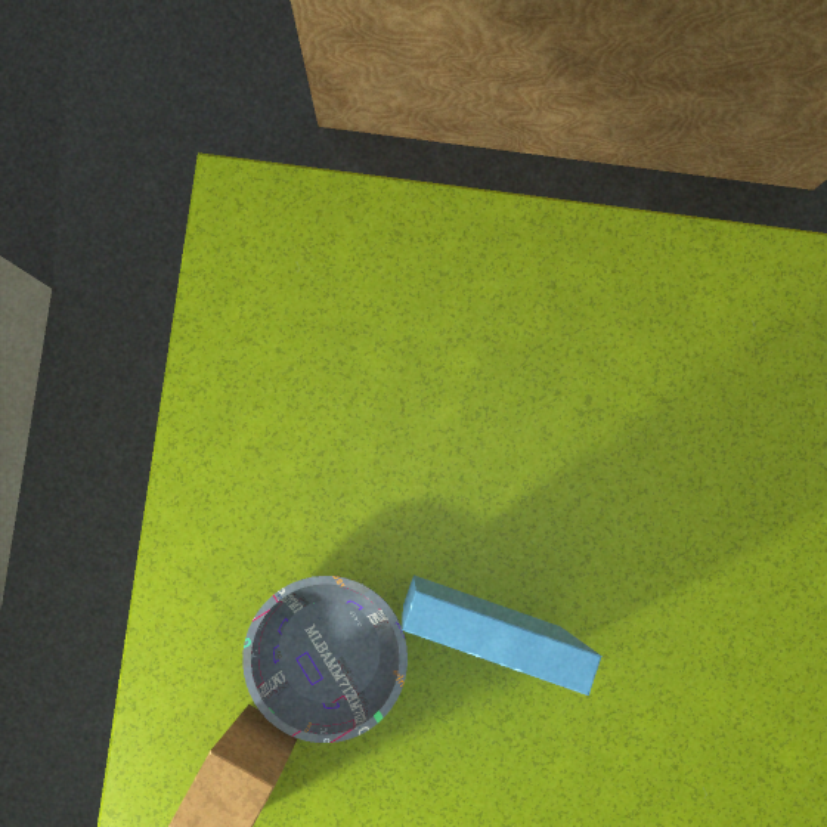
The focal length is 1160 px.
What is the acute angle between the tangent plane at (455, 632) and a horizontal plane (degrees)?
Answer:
About 0 degrees.
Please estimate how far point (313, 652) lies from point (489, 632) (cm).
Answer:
About 17.0 centimeters.
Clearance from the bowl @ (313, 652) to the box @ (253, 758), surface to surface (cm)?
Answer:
About 0.5 centimeters.
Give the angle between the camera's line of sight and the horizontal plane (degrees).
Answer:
About 85 degrees.
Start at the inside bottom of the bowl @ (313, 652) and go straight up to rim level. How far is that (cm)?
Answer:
About 3.6 centimeters.
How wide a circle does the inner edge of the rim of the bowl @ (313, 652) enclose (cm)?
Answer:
About 8.3 centimeters.
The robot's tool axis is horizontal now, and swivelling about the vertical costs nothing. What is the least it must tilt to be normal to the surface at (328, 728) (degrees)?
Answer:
About 11 degrees.
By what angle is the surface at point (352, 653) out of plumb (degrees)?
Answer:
About 90 degrees.
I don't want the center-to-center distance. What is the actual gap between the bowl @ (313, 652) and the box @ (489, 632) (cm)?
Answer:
About 0.4 centimeters.
